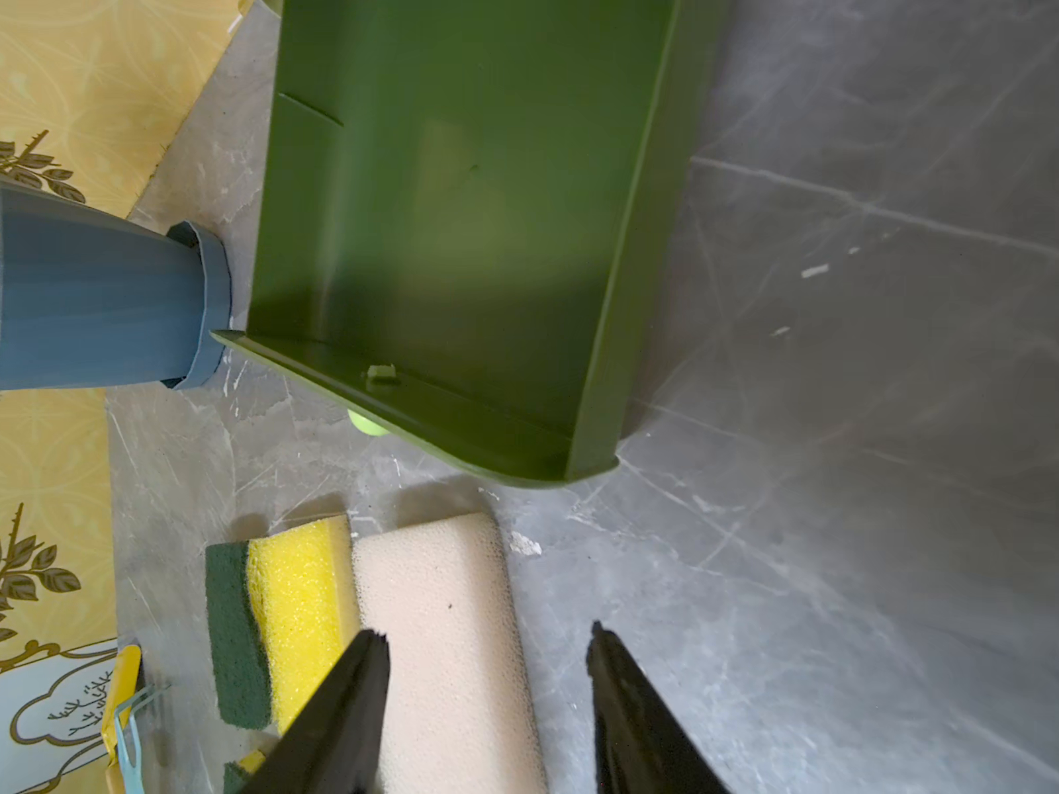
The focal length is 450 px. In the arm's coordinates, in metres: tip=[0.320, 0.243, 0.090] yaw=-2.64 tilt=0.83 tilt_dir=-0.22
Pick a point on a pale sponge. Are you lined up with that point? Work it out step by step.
Pale sponge: at (433, 585)
Where the gripper would land if lowered straight down: (628, 562)
Error right in the image ≈ -0.075 m
Error up in the image ≈ -0.017 m
Image right, in the arm's axes = (cos(yaw), sin(yaw)) = (cos(-2.64), sin(-2.64)) = (-0.877, -0.481)
Image up, in the arm's axes = (-sin(yaw), cos(yaw)) = (0.481, -0.877)
Move = error right * image right + error up * image up = -0.075 * (-0.877, -0.481) + (-0.017) * (0.481, -0.877) = (0.058, 0.051) m
Goal = tip + move = (0.320, 0.243) + (0.058, 0.051) = (0.378, 0.294) m
Length of the move = sqrt(0.058^2 + 0.051^2) = 0.077 m
Lined up (within 0.02 m)? 0.077 >= 0.02, so no
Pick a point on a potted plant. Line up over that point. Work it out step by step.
Potted plant: at (5, 288)
Where the gripper would land if lowered straight down: (628, 562)
Error right in the image ≈ -0.316 m
Error up in the image ≈ 0.118 m
Image right, in the arm's axes = (cos(yaw), sin(yaw)) = (cos(-2.64), sin(-2.64)) = (-0.877, -0.481)
Image up, in the arm's axes = (-sin(yaw), cos(yaw)) = (0.481, -0.877)
Move = error right * image right + error up * image up = -0.316 * (-0.877, -0.481) + 0.118 * (0.481, -0.877) = (0.334, 0.049) m
Goal = tip + move = (0.320, 0.243) + (0.334, 0.049) = (0.654, 0.292) m
Length of the move = sqrt(0.334^2 + 0.049^2) = 0.338 m
Lined up before the move (within 0.02 m)? 0.338 >= 0.02, so no
